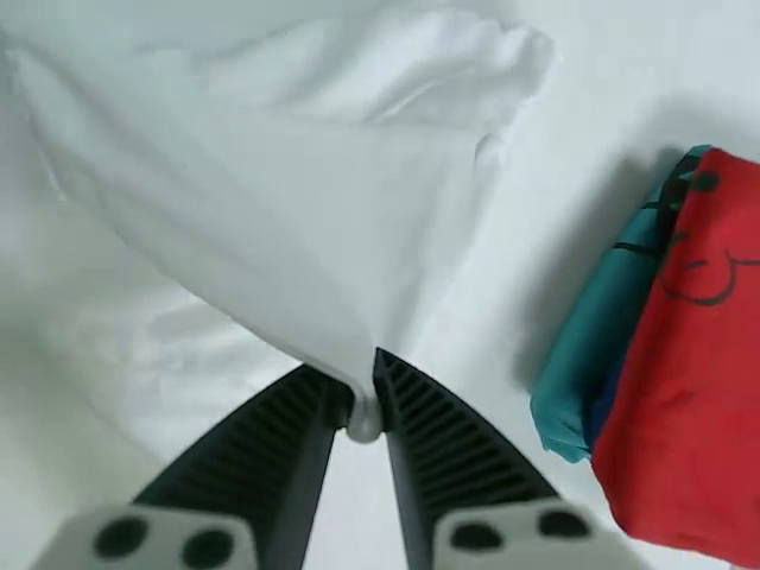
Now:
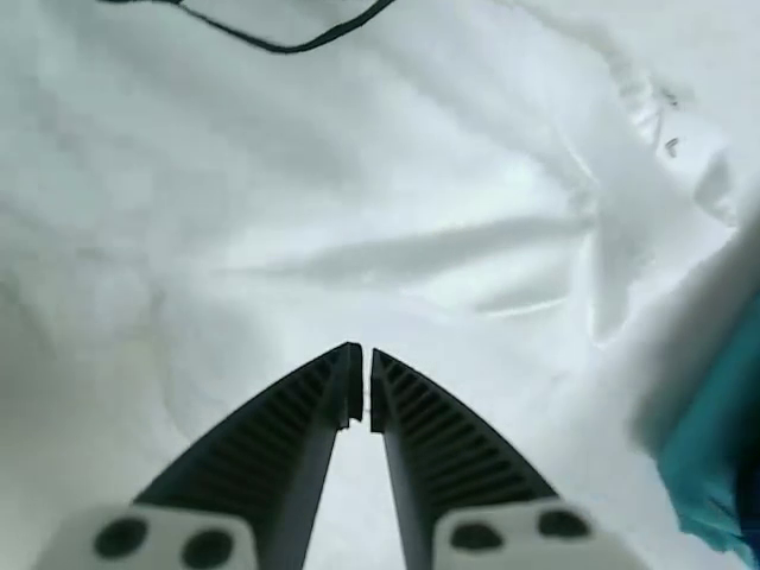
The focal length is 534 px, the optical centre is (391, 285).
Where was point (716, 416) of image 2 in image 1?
[567, 358]
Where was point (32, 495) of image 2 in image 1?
[44, 452]
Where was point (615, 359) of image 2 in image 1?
[494, 319]
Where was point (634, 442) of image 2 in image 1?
[517, 384]
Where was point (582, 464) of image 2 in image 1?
[477, 404]
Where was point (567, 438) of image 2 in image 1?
[462, 384]
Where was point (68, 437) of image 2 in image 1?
[68, 405]
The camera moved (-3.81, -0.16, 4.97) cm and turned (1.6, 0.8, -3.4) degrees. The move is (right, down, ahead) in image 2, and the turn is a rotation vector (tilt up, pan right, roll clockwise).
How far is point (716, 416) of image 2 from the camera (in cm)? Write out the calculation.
Match in image 1: (567, 358)
Lens distortion: small
With the camera's turn undone = (567, 358) rotated by (-1.6, -0.8, 3.4) degrees = (554, 383)
Disparity in x = 554 - 716 = -162 px
Pixels from centre = 554 - 391 = 163 px
Depth = (focal length · move right - pixels from centre · move ahead) / disparity = (534 · (-3.81) - 163 · 4.97) / (-162) = (-2034.54 - 810.11) / (-162) = -2844.65 / (-162) = 17.6 cm
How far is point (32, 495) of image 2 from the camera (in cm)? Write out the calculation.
Match in image 1: (44, 452)
Lens distortion: small
With the camera's turn undone = (44, 452) rotated by (-1.6, -0.8, 3.4) degrees = (20, 449)
Disparity in y = 449 - 495 = -46 px
Pixels from centre = 449 - 285 = 164 px
Depth = (focal length · move down - pixels from centre · move ahead) / disparity = (534 · (-0.16) - 164 · 4.97) / (-46) = (-85.44 - 815.08) / (-46) = -900.52 / (-46) = 19.6 cm
